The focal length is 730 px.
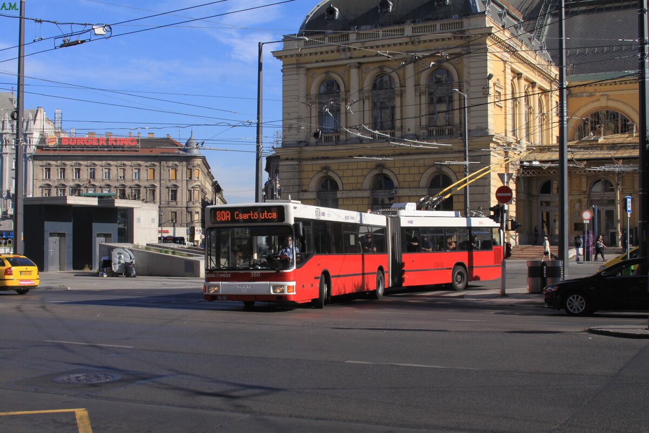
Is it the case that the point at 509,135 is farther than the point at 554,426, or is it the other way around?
the point at 509,135

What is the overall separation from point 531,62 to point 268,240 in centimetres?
4149

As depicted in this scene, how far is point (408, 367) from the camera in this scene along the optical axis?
988 cm

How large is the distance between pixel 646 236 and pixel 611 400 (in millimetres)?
12613

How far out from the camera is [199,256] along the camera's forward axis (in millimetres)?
42312

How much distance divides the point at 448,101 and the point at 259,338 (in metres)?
38.6

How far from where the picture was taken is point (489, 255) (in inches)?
1112

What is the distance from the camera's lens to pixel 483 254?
28.0m

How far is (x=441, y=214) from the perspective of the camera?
26703 millimetres

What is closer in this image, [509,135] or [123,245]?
[123,245]

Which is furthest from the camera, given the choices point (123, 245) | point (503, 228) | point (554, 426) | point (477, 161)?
point (477, 161)

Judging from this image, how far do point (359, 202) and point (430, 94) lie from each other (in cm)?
897

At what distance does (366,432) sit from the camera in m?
6.73

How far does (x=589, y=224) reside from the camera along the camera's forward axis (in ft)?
170

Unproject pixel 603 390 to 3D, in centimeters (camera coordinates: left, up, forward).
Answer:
(-318, -198, 832)

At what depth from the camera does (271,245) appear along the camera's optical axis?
17.9 metres

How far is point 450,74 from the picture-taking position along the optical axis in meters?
48.9

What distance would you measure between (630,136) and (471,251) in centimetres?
3283

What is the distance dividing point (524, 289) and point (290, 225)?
36.3 feet

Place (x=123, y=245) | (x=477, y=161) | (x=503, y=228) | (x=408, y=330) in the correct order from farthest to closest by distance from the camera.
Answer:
(x=477, y=161)
(x=123, y=245)
(x=503, y=228)
(x=408, y=330)

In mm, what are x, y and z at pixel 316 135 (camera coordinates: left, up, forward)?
(589, 5721, 51375)

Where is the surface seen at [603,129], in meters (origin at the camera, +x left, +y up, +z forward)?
(-22.68, 7.06, 59.47)

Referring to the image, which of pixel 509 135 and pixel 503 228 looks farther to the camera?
pixel 509 135
